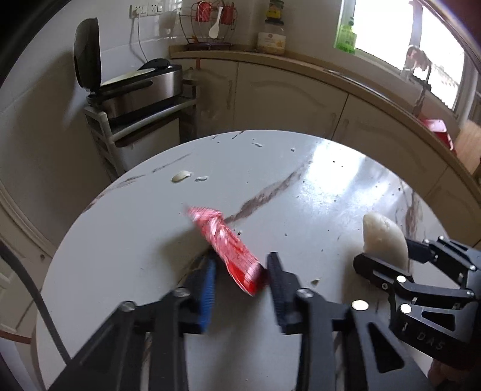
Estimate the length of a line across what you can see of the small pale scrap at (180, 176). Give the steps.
True span ≈ 2.3 cm
Opposite edges: (171, 181), (189, 172)
Span in the image = √((189 − 171)² + (181 − 172)²) = 20 px
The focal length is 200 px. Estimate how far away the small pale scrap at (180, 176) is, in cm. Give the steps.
Depth = focal length × true span / span in the image = 200 × 2.3 / 20 = 23.0 cm
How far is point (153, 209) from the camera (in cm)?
17.7
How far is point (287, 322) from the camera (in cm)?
7.0
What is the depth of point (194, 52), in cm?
68.4
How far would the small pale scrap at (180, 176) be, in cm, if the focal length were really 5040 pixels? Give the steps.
Depth = focal length × true span / span in the image = 5040 × 2.3 / 20 = 579.6 cm
